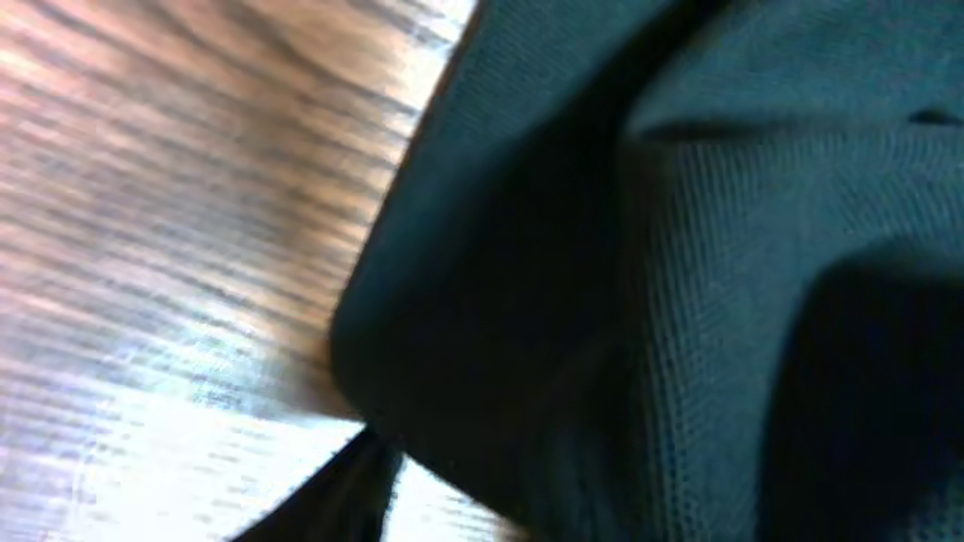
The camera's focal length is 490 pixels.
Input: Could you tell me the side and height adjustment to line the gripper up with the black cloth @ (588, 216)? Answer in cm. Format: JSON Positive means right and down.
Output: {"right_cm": 2.1, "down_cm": -4.1}
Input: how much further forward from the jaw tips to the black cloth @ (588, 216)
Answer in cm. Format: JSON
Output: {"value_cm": 1.9}
